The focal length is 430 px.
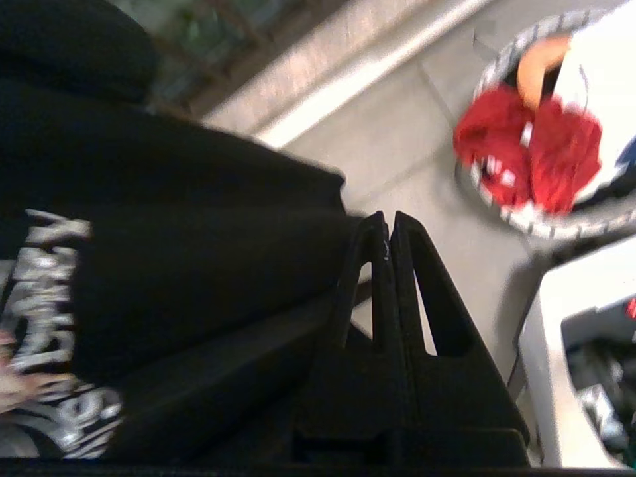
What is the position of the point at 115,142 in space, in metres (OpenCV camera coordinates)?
(-0.149, -0.071, 0.327)

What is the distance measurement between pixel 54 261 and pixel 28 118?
9.3cm

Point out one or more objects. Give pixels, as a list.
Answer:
- red T-shirt (525, 159)
- laundry basket (587, 225)

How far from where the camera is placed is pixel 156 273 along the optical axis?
0.308 metres

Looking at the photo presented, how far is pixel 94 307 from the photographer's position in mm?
269

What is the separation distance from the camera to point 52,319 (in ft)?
0.819

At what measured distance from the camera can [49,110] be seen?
0.290 m

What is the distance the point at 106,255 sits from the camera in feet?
0.935

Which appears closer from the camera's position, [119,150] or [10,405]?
[10,405]

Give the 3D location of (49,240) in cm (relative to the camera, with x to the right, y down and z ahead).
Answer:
(-15.9, 0.1, 26.4)

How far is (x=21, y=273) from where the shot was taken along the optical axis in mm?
246

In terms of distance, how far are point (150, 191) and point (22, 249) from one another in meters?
0.108

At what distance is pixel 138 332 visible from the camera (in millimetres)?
289

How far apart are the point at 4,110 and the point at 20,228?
7.4 cm

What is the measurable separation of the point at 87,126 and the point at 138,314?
0.448ft

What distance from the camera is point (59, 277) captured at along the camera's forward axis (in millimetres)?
259
